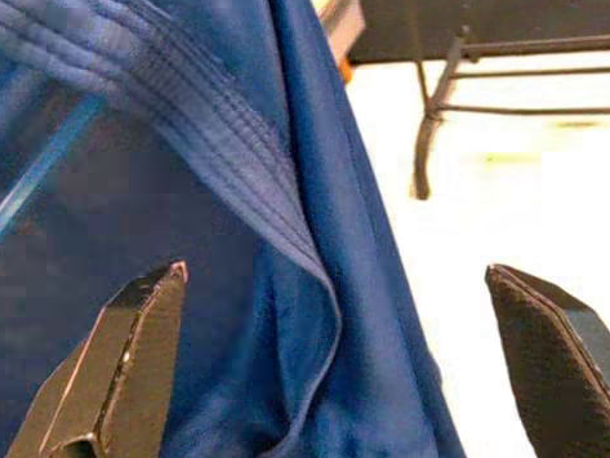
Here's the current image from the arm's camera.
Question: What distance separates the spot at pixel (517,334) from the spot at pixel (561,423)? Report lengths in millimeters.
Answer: roughly 19 mm

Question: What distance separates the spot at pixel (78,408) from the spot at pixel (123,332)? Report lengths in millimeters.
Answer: roughly 14 mm

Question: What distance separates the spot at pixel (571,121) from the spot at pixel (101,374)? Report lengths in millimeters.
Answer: roughly 1033 mm

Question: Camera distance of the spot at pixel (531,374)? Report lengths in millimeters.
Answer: roughly 94 mm

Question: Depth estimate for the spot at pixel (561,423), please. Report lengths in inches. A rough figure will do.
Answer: roughly 3 in

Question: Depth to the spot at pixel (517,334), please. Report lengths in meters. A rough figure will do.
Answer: roughly 0.10 m

